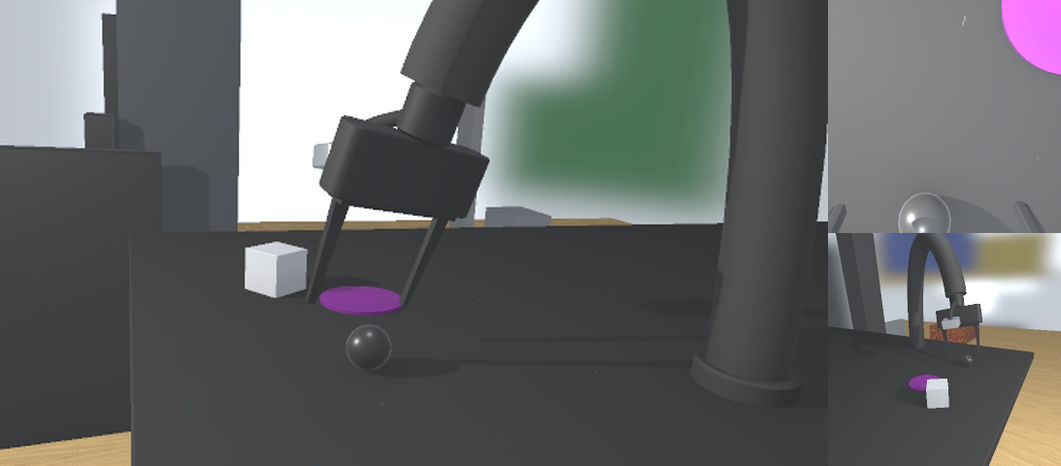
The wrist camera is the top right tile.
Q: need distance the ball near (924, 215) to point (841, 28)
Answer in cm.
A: 16 cm.
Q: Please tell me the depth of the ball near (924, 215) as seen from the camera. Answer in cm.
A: 14 cm.
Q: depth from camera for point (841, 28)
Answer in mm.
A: 160 mm.
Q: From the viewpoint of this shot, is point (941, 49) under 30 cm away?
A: Yes.
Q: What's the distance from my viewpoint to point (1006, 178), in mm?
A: 167 mm.
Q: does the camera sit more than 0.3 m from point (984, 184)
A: No.
